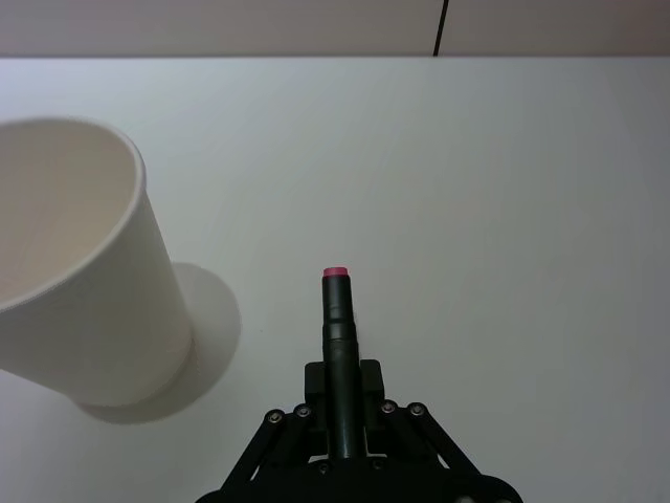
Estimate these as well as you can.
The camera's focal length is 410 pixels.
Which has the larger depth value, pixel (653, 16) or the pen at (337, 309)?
Pixel (653, 16).
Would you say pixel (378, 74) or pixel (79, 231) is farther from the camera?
Pixel (378, 74).
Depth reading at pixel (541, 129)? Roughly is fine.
14 inches.
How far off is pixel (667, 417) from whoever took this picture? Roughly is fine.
8 inches.
